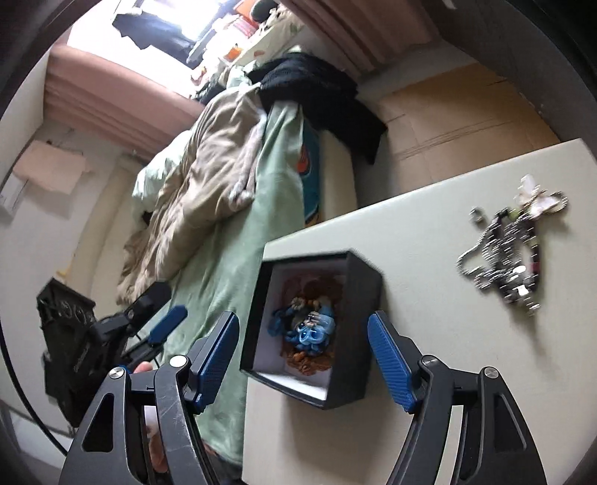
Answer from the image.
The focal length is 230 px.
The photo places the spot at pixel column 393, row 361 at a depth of 8.1 centimeters.
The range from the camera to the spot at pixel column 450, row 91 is 65.5 centimeters.
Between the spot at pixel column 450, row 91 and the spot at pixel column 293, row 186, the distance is 91.2 centimeters.
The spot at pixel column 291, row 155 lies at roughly 49.3 centimeters from the camera.
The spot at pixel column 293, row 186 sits 45.9 centimeters from the camera.
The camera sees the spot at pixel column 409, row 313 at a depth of 16.8 centimeters.
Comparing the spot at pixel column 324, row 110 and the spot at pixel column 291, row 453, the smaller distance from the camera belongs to the spot at pixel column 291, row 453.
